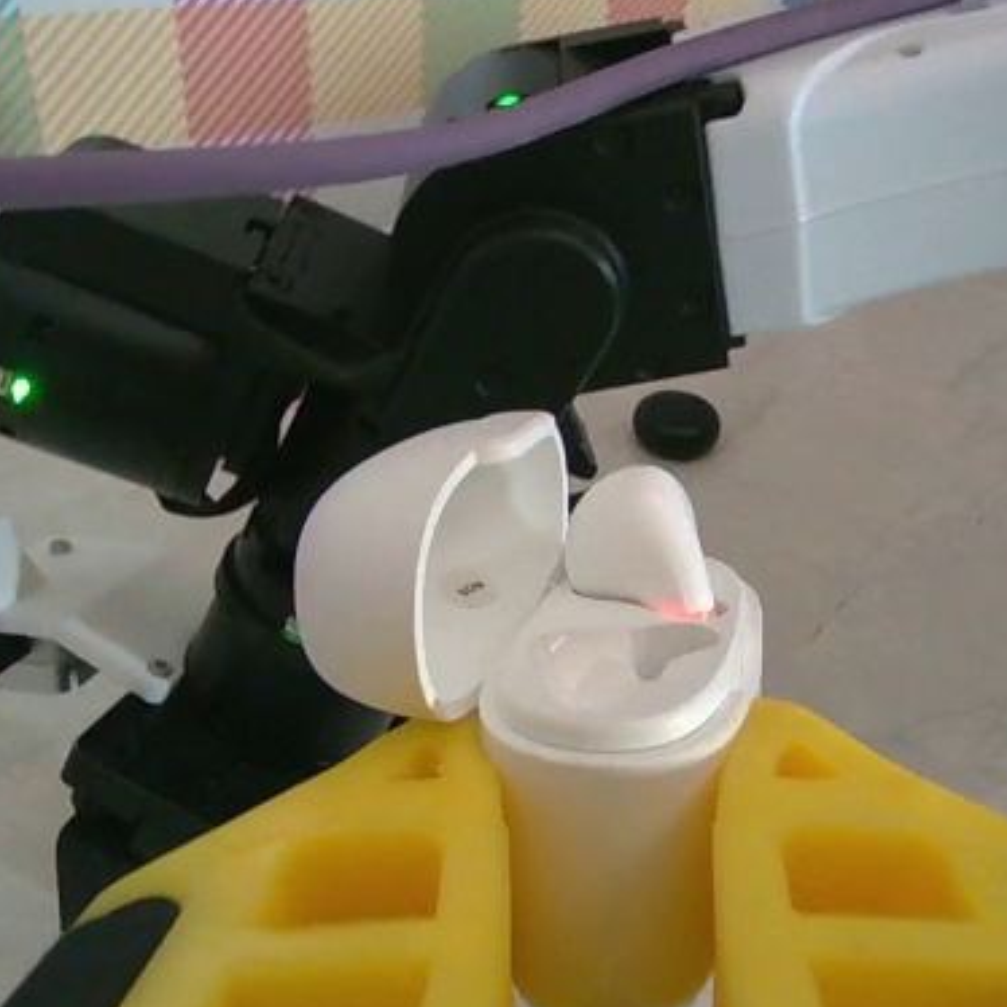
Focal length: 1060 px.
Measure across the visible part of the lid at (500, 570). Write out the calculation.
Real size ≈ 3.8 cm
Edge pixels: (303, 535), (725, 610)
Size in pixels = sqrt((725 - 303)^2 + (610 - 535)^2) = 429 px
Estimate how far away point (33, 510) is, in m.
0.49
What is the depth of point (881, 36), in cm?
20.7
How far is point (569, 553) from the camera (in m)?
0.10
